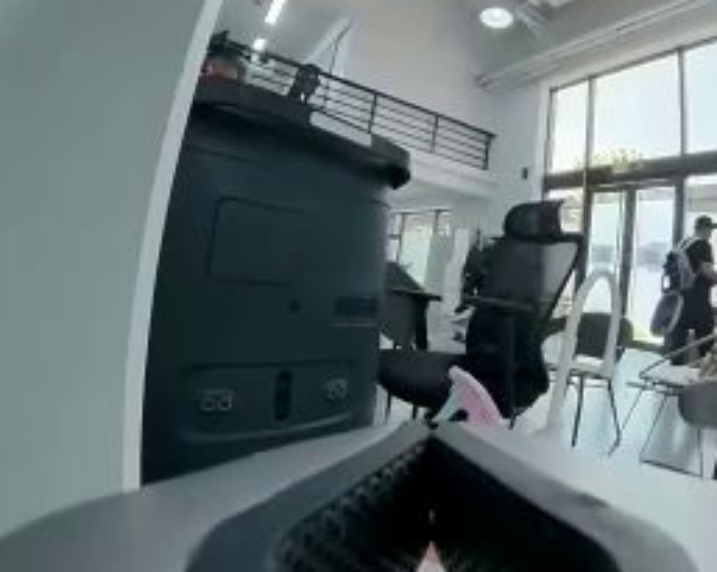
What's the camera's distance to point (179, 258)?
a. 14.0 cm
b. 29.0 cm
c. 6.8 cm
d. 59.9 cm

d.

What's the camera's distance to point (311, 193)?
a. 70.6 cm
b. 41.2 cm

a.

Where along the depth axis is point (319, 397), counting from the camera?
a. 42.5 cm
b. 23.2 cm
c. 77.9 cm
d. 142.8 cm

c.

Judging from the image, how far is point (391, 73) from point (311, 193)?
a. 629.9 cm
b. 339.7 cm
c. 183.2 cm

a.

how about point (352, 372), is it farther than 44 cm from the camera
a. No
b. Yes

b.

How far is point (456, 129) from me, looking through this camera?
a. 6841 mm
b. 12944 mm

a.

